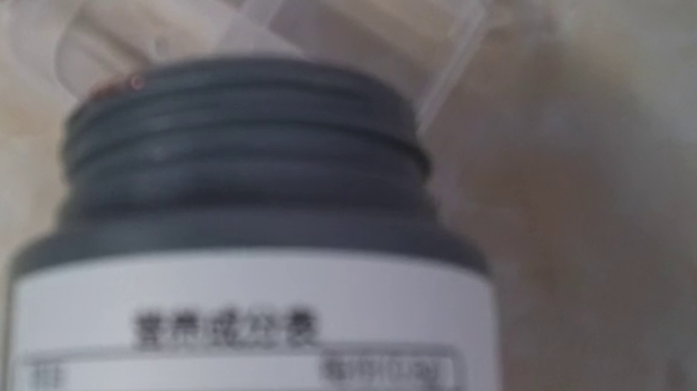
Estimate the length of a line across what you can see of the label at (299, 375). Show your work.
Actual size ≈ 4.3 cm
Edge pixels: (8, 375), (498, 375)
Size in the image = 498 − 8 = 490 px
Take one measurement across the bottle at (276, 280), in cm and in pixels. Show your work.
Actual size ≈ 4.4 cm
Edge pixels: (12, 280), (489, 280)
Size in the image = 489 − 12 = 477 px
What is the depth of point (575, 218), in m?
0.126
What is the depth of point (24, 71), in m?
0.139
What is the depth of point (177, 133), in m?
0.070
